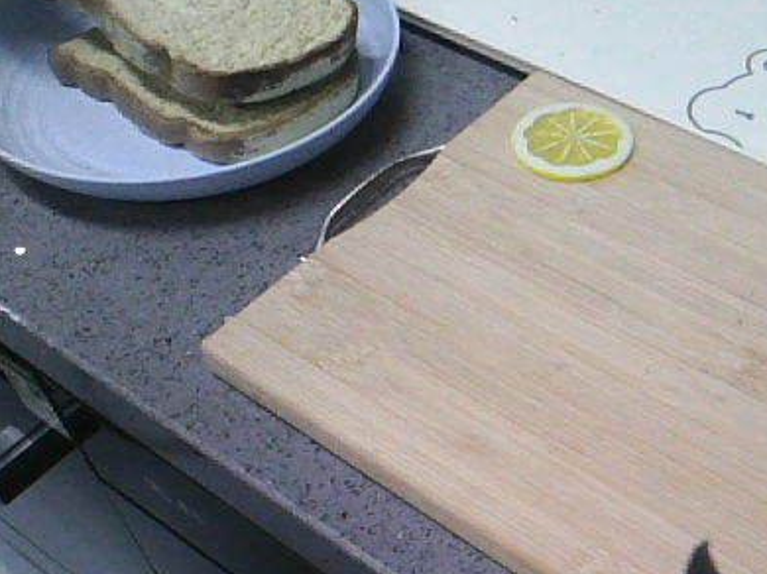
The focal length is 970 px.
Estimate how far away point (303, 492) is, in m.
0.366
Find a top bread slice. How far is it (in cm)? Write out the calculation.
Position in the image: (233, 26)
Edges: (97, 25), (356, 25)
Size in the image = 356 - 97 = 259 px
Real size: about 12.3 cm
Distance = focal length * real size / size in the image = 970 * 12.3 / 259 = 46.1 cm
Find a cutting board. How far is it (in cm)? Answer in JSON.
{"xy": [622, 370], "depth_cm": 38.1}
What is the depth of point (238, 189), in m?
0.474
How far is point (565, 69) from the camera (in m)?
0.527
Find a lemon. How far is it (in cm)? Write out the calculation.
Position in the image: (565, 140)
Edges: (512, 141), (634, 141)
Size in the image = 634 - 512 = 122 px
Real size: about 5.8 cm
Distance = focal length * real size / size in the image = 970 * 5.8 / 122 = 46.1 cm
